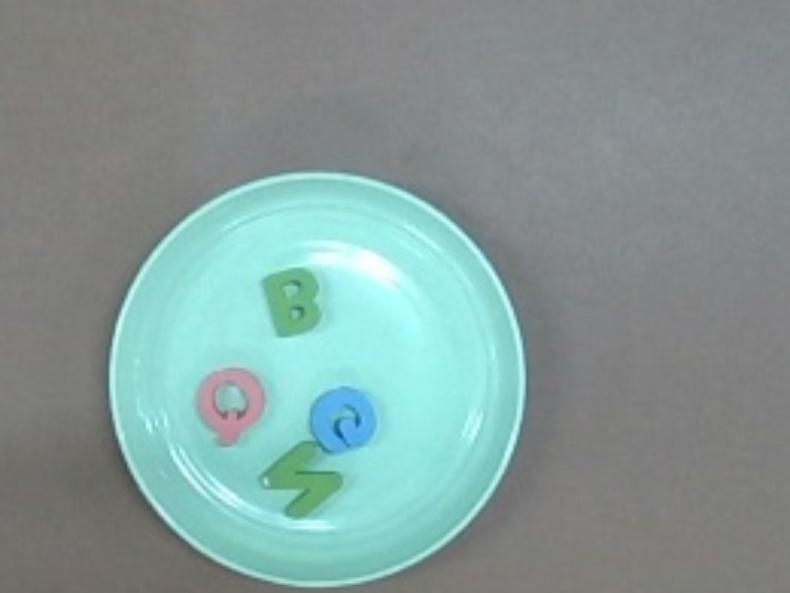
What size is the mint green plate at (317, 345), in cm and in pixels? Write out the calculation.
Actual span ≈ 19.8 cm
Edge pixels: (110, 380), (524, 380)
Span in pixels = 524 − 110 = 414 px
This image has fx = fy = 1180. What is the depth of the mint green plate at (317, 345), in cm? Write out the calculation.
Distance = focal length × actual span ÷ span in pixels = 1180 × 19.8 ÷ 414 = 56.4 cm
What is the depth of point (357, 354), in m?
0.582
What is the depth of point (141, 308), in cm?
56.3
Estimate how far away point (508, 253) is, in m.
0.577
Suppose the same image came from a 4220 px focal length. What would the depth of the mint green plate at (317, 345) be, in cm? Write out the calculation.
Distance = focal length × actual span ÷ span in pixels = 4220 × 19.8 ÷ 414 = 201.8 cm
